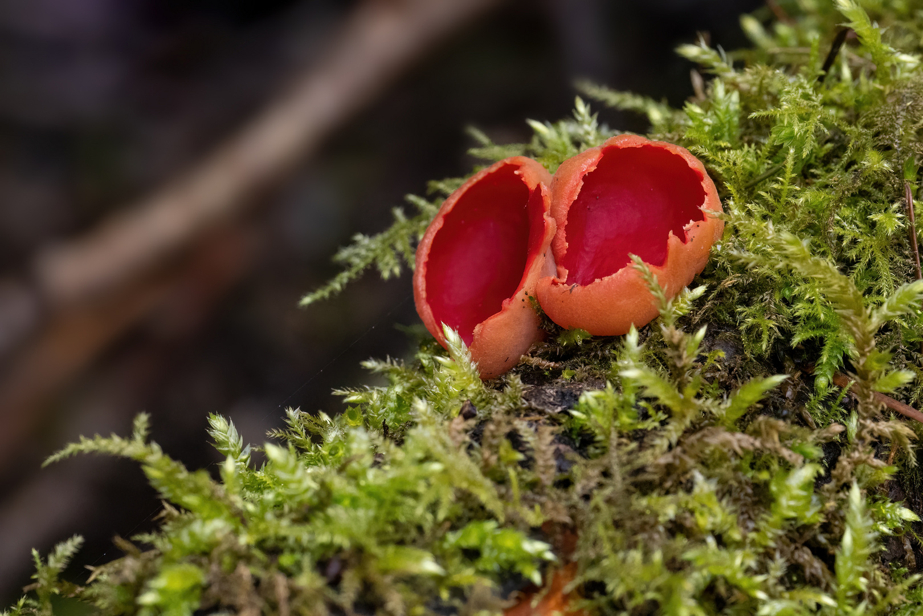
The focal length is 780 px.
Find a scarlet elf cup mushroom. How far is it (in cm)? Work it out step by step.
Pixel: (487, 263)
Edges: (482, 376), (510, 158)
Apparent span = sqrt((510 - 482)^2 + (376 - 158)^2) = 220 px
Real span: about 3.0 cm
Depth = focal length * real span / apparent span = 780 * 3.0 / 220 = 10.6 cm
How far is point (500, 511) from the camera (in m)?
0.07
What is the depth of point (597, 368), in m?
0.09
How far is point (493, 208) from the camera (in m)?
0.11
